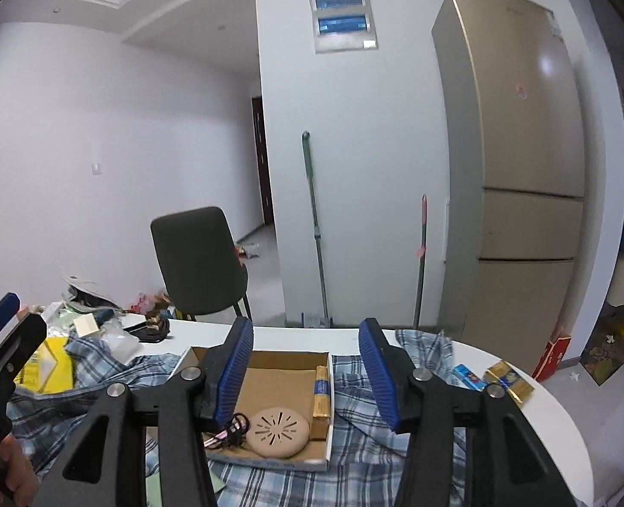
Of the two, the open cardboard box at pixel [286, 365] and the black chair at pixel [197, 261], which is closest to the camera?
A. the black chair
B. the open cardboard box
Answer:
B
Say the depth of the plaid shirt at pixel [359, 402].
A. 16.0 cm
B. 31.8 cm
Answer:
B
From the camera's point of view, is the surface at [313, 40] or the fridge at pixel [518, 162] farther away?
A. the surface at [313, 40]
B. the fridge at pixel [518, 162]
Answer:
A
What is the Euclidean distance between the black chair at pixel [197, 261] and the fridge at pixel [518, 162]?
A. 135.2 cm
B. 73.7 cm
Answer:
A
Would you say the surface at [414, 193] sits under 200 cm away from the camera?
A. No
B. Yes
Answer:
B
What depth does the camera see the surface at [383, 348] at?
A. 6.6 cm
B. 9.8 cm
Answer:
B
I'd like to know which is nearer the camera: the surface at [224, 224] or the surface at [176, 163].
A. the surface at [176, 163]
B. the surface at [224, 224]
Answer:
B
